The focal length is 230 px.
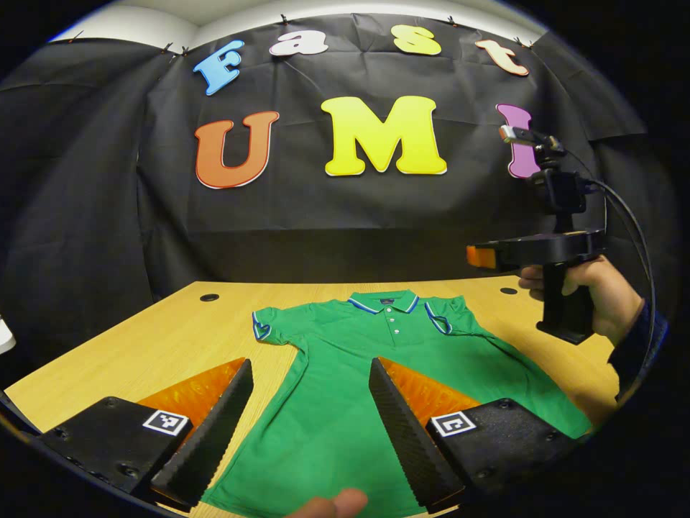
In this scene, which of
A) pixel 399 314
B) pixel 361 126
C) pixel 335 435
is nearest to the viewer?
pixel 335 435

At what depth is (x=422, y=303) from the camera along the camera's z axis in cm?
44.6

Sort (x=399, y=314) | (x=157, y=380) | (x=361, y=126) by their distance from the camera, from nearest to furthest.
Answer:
1. (x=157, y=380)
2. (x=399, y=314)
3. (x=361, y=126)

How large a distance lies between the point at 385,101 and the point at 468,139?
0.271 metres

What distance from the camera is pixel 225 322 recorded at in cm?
39.2

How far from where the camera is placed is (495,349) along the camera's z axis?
272 millimetres

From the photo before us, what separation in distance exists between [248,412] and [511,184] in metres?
0.851

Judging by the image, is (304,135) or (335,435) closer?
(335,435)

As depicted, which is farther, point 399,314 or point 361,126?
point 361,126

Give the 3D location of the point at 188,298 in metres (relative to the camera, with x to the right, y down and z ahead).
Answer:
(-0.406, 0.116, 0.493)

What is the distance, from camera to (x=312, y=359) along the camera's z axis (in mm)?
292

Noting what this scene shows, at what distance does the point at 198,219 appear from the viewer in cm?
60.5

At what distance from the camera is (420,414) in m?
0.078

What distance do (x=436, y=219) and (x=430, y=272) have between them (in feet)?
0.547

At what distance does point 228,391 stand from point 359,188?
574mm

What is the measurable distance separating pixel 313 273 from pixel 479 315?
43.9 cm

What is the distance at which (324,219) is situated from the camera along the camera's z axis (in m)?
0.597

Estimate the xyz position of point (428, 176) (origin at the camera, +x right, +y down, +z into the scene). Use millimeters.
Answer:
(225, -248, 553)

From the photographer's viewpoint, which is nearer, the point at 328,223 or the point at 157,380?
the point at 157,380

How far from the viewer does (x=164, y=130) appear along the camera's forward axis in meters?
0.505

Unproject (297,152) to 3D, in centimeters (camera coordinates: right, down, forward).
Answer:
(-12.5, -33.8, 57.2)

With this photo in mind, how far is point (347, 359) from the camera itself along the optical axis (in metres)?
0.292

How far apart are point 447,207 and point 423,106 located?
1.167ft
